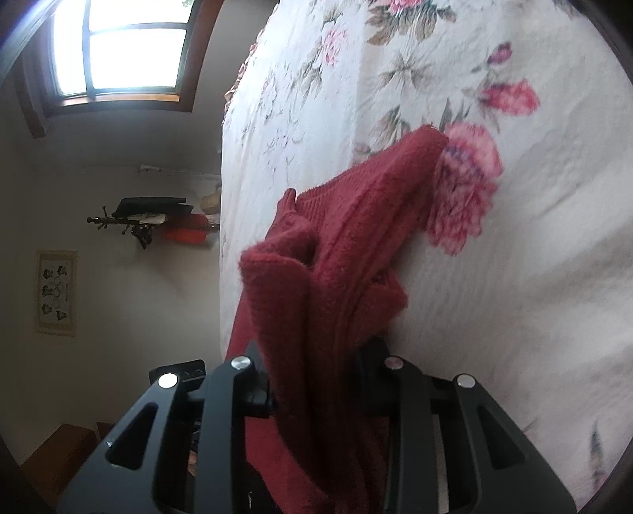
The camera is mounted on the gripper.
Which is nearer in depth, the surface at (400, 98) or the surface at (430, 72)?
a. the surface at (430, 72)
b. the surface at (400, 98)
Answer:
a.
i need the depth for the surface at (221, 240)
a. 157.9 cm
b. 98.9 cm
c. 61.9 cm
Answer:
b.
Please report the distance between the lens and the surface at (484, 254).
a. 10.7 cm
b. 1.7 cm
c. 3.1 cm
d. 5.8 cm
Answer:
a.
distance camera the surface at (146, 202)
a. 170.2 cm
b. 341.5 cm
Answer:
a.
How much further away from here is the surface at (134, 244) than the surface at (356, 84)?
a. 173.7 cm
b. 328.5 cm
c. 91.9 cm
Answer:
a.
